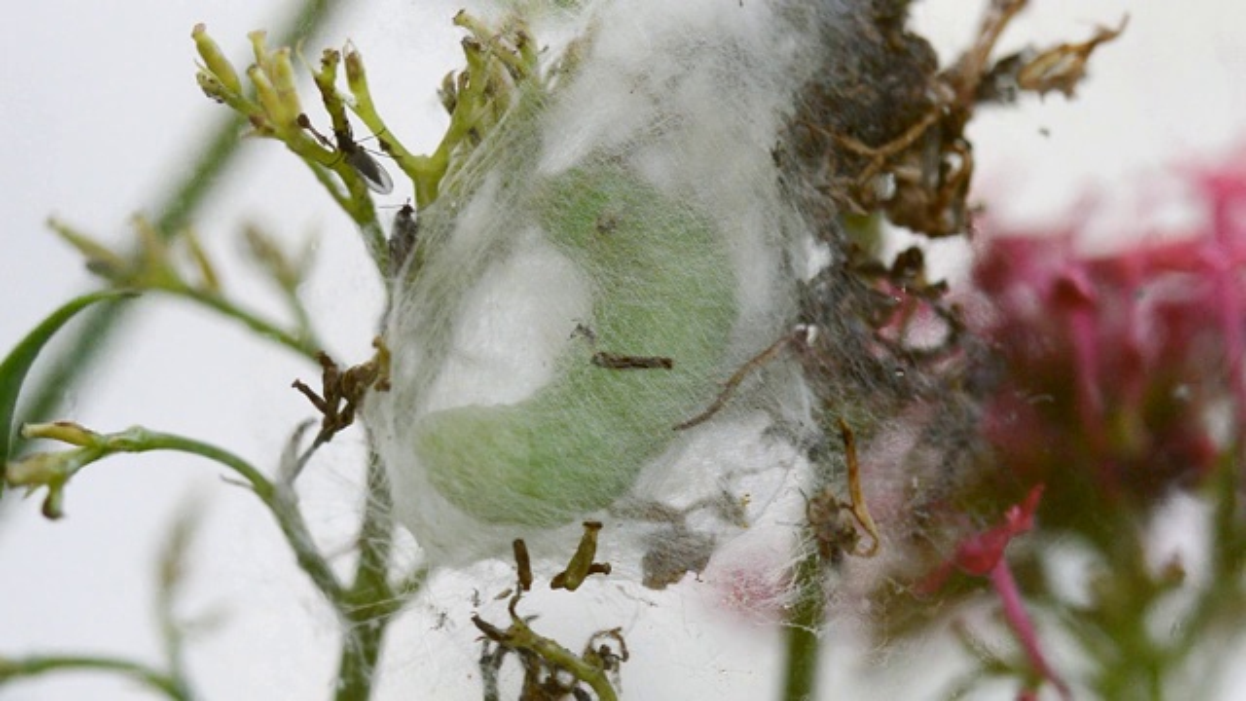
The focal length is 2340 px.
Q: The surface at column 213, row 178 and the green caterpillar at column 585, row 396: which is further from the camera? Answer in a sentence.
A: Of the surface at column 213, row 178 and the green caterpillar at column 585, row 396, the more remote from the camera is the surface at column 213, row 178.
Q: The green stem at column 263, row 491 — depth? Answer in a sentence.
A: In camera coordinates, the green stem at column 263, row 491 has a depth of 15.5cm.
Q: Camera-to-brown dried plant debris at column 345, row 390 range? Answer in a sentence.
A: The estimated depth of the brown dried plant debris at column 345, row 390 from the camera is 14.6cm.
Q: Estimate the camera's range to the surface at column 877, row 372. Use a full sentence.
A: The distance between the camera and the surface at column 877, row 372 comes out to 15.5cm.
Q: I'd like the distance from the camera to the surface at column 929, row 90. Answer in a sentence.
A: The camera sees the surface at column 929, row 90 at a depth of 14.9cm.
